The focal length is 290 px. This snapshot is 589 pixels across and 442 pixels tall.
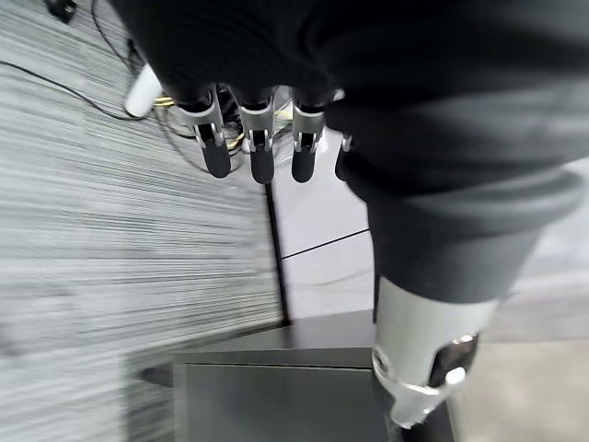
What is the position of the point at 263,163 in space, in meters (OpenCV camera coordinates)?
(-0.022, -0.045, 0.173)

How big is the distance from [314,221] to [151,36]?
2.597 ft

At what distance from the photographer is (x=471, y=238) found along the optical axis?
0.061 m

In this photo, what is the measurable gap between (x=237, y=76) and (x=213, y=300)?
73.3 cm

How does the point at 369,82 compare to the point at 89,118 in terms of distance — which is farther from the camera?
the point at 89,118

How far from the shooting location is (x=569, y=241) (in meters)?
0.495

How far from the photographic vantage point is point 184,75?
80 millimetres

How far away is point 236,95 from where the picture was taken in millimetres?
105

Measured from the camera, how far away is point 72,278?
54.6 centimetres

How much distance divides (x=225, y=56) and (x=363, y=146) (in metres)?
0.041

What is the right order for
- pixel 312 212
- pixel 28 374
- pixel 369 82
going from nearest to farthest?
1. pixel 369 82
2. pixel 28 374
3. pixel 312 212

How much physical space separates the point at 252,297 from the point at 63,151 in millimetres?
556

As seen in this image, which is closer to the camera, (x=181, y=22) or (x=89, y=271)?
(x=181, y=22)

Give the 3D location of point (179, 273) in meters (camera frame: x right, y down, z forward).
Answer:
(-0.296, 0.088, 0.701)

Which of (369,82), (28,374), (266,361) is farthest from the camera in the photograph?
(28,374)

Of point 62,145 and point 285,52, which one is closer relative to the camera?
point 285,52

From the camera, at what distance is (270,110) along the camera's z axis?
139 millimetres

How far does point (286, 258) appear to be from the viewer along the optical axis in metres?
0.917

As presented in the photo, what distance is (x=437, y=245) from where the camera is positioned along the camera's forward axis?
6.5 centimetres

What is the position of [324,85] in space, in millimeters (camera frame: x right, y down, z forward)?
(6, -40, 75)

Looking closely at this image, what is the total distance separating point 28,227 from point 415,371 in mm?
685

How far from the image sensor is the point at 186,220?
0.753m

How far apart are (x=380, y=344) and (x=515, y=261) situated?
0.169 feet
